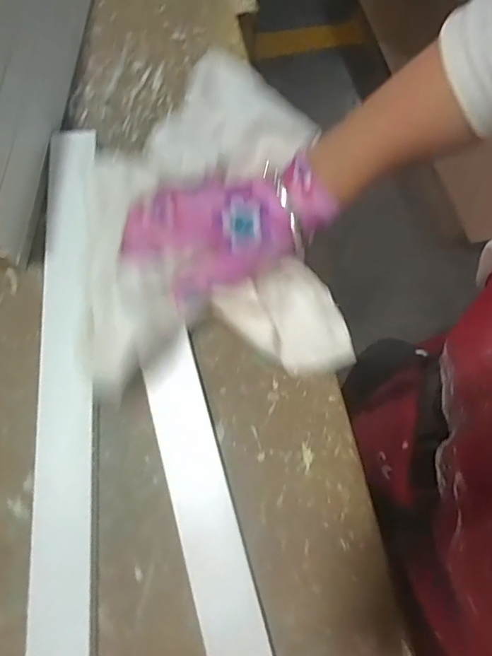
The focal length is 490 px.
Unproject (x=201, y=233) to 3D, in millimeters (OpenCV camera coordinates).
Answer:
(-32, -68, 350)

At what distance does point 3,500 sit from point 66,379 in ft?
0.315

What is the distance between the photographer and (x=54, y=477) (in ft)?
1.120

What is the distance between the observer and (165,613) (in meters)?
0.326

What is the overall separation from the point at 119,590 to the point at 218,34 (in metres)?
0.521

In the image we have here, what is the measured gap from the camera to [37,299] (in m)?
0.400

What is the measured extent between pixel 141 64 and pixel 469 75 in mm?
336

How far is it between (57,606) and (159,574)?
6.6 cm

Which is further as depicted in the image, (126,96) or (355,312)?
(355,312)

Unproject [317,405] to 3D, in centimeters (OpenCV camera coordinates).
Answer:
(5.5, 6.0, 37.5)

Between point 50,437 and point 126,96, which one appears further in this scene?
point 126,96

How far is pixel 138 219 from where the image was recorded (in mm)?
356

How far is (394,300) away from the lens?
1.504 metres

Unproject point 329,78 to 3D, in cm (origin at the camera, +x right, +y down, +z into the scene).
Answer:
(29.3, -87.3, 170.0)

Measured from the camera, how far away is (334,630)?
1.063 feet

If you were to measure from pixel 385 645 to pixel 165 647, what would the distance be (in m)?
0.145

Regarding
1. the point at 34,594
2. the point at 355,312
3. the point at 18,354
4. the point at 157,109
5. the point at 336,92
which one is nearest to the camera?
the point at 34,594

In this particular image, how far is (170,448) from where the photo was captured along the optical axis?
1.139ft

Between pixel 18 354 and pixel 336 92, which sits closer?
pixel 18 354

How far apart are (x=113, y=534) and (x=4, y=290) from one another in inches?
8.47

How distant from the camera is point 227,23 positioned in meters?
0.508

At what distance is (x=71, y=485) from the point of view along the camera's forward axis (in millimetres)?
343

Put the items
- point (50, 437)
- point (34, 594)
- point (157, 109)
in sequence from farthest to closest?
1. point (157, 109)
2. point (50, 437)
3. point (34, 594)
